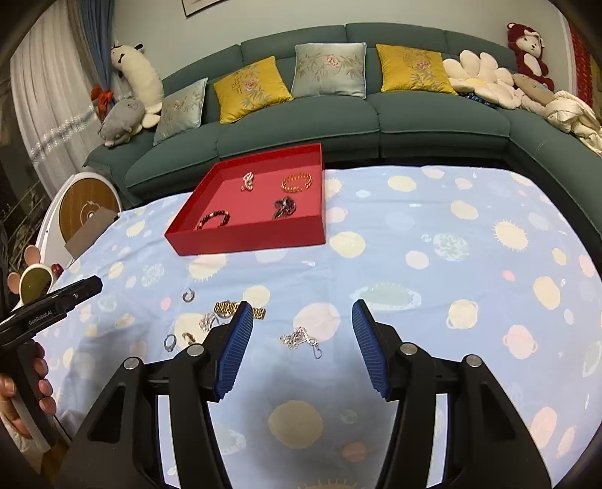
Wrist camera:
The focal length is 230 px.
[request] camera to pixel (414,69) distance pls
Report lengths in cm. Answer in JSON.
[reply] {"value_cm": 85.8}
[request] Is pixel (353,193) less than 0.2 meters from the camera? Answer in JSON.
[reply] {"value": false}
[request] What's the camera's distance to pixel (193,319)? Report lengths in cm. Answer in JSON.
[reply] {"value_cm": 25.1}
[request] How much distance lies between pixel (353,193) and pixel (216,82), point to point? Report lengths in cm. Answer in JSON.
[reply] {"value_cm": 138.2}
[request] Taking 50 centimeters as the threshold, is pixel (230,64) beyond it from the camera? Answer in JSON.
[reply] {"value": true}
